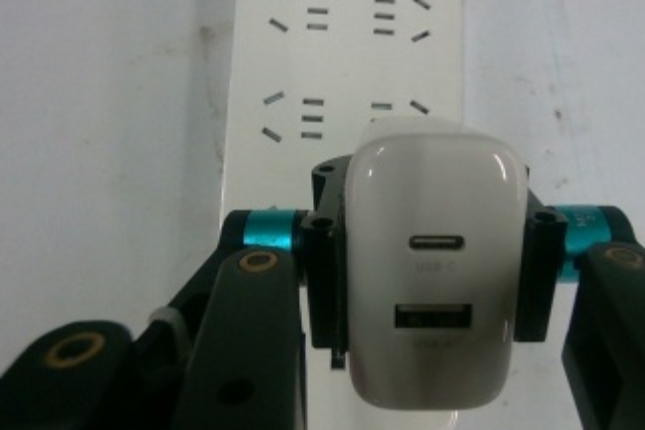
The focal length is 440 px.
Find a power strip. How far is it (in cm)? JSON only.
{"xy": [348, 59], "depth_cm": 16.3}
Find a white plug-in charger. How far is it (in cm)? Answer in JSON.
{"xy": [436, 179], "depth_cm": 8.1}
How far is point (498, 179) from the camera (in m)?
0.081
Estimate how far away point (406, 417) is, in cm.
14.7
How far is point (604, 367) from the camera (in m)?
0.068
